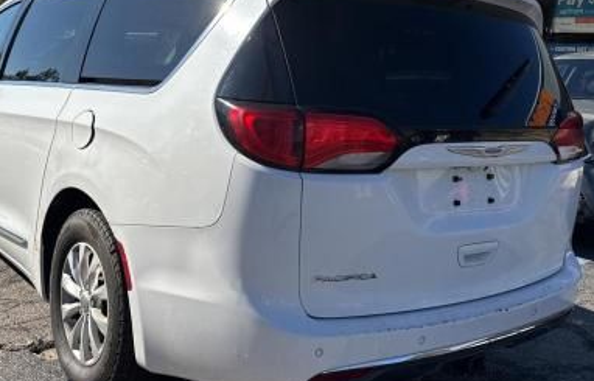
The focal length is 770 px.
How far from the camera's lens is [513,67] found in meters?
3.22

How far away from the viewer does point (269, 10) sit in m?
2.60

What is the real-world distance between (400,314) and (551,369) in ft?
5.53

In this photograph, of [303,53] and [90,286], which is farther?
[90,286]

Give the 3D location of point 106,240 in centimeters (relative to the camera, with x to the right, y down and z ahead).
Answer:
(-73, 19, 293)

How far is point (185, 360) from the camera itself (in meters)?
2.66

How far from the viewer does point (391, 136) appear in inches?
102

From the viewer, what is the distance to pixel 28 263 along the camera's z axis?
3694 mm

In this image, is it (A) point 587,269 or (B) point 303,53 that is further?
(A) point 587,269

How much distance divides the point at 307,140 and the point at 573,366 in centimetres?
235

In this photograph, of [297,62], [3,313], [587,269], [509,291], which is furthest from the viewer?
[587,269]

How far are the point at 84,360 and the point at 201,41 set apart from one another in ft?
4.68

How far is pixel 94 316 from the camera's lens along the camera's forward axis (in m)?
3.12

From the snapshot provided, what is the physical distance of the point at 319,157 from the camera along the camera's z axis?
8.18 feet

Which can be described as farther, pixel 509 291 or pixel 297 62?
pixel 509 291

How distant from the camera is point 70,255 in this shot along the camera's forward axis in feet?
10.7

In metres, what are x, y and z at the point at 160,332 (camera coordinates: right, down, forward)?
(-0.48, 0.50, 2.70)

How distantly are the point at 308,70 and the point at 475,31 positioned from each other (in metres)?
0.89

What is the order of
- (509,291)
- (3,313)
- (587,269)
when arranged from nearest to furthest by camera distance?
(509,291) → (3,313) → (587,269)

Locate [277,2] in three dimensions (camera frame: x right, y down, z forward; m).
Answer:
(-0.07, -0.65, 2.61)

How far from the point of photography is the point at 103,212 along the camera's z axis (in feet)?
9.66

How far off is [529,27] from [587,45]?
39.9ft

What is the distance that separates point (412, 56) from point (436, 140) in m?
0.35
